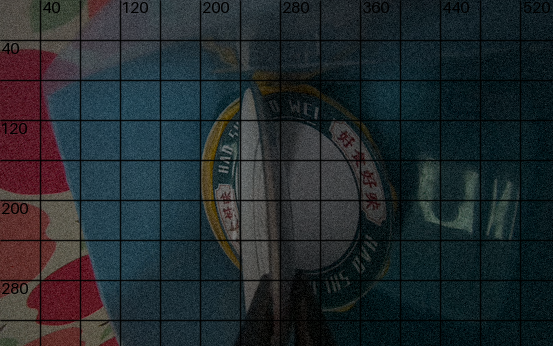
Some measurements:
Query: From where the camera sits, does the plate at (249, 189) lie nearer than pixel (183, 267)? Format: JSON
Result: {"estimate": true}
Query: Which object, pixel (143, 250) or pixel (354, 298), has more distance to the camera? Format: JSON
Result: {"estimate": "pixel (143, 250)"}
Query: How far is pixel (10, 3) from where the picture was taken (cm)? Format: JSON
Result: {"estimate_cm": 21.3}
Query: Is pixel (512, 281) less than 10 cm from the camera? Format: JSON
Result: {"estimate": false}
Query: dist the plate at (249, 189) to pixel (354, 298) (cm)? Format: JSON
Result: {"estimate_cm": 11.8}
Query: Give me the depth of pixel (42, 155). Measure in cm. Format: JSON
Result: {"estimate_cm": 30.6}
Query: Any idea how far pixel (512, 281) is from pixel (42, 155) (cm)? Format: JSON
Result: {"estimate_cm": 49.9}
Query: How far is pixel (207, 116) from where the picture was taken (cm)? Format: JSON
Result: {"estimate_cm": 27.7}
